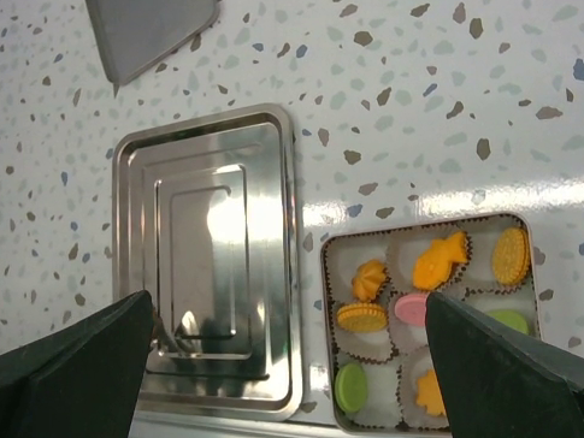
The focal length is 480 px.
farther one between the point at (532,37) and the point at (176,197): the point at (176,197)
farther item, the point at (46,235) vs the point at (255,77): the point at (46,235)
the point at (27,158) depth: 28.1 in
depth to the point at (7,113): 29.3 in
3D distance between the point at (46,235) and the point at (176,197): 9.2 in
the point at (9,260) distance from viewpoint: 27.8 in
